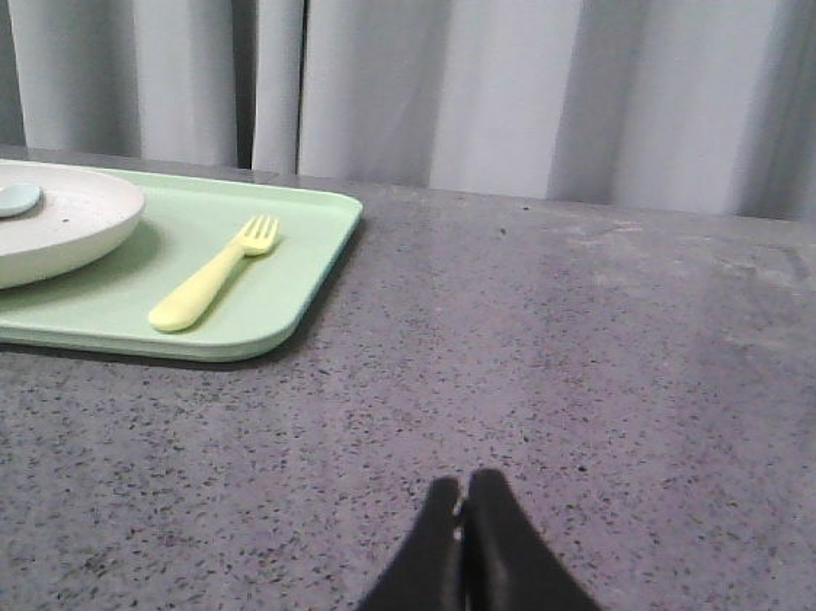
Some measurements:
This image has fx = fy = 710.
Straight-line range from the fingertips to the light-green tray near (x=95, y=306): 314 millimeters.
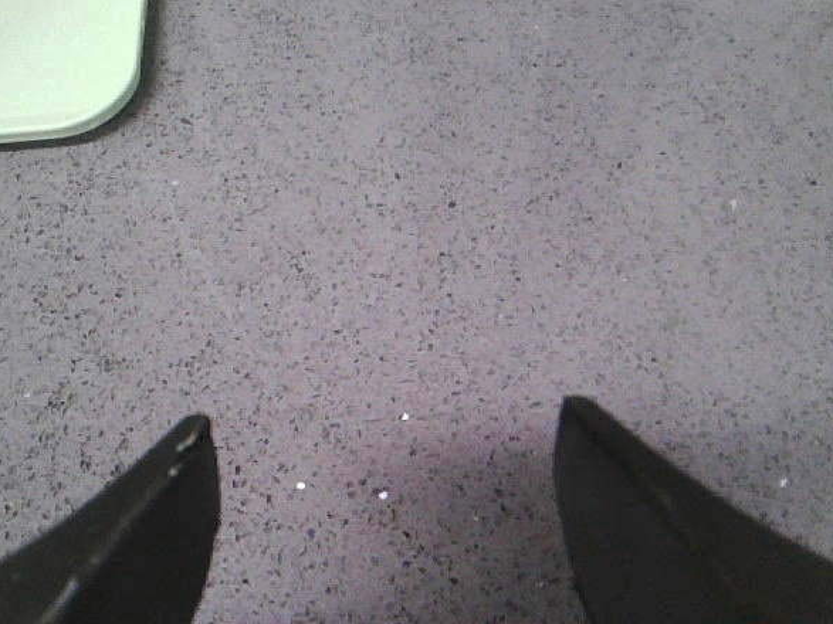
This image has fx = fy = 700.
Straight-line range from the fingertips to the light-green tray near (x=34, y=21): 323 millimeters.
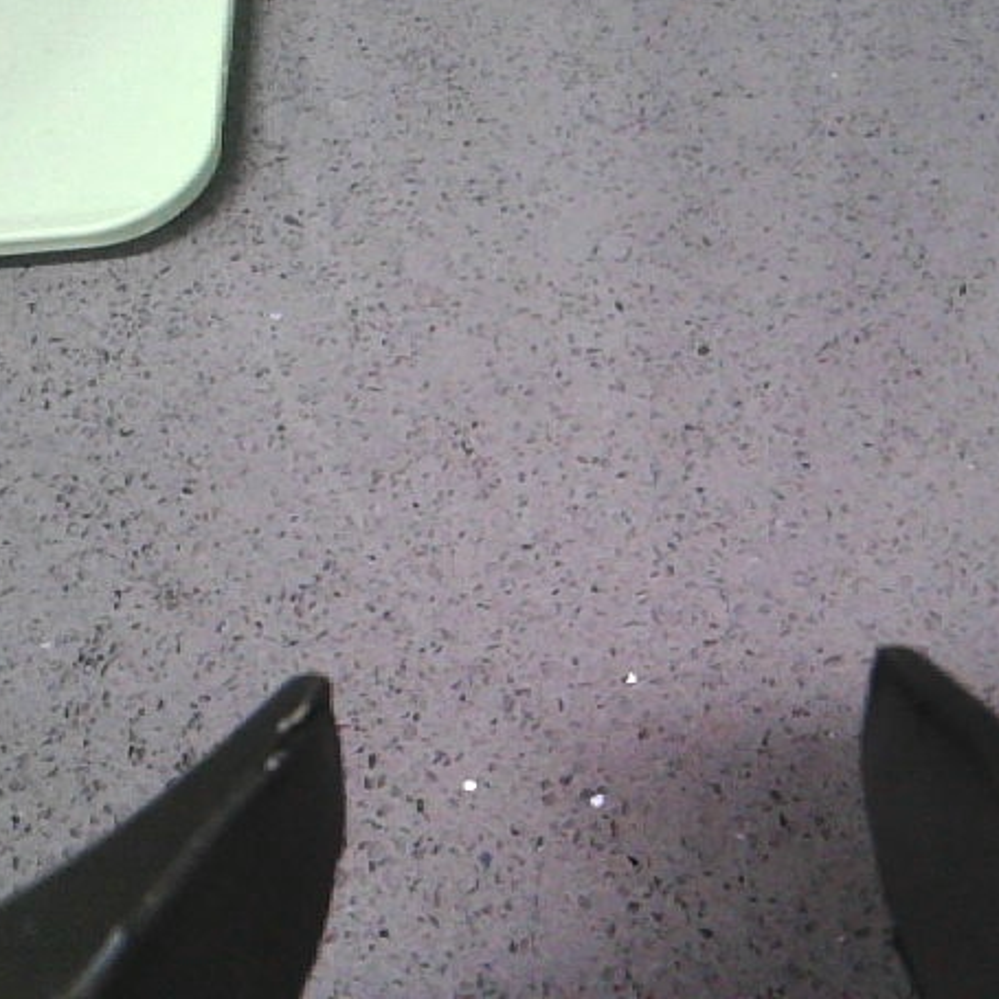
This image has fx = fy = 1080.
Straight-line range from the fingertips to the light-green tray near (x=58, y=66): 323 millimeters.
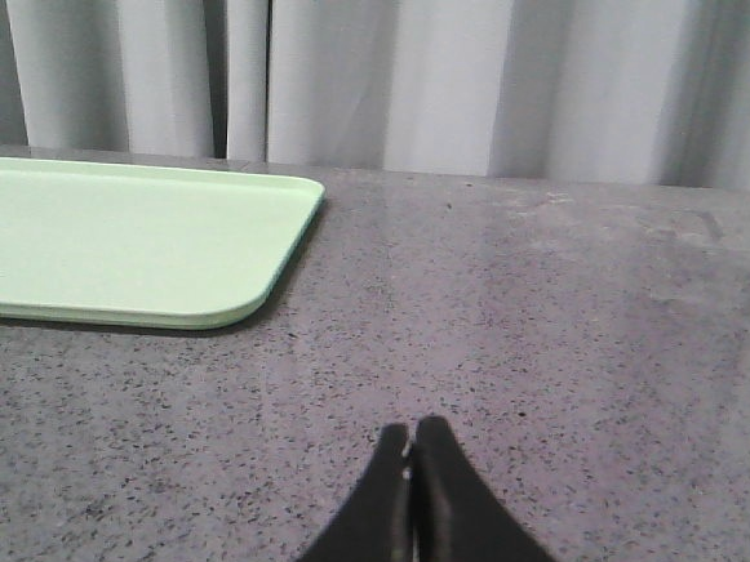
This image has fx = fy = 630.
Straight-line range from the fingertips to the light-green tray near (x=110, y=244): 372 millimeters.
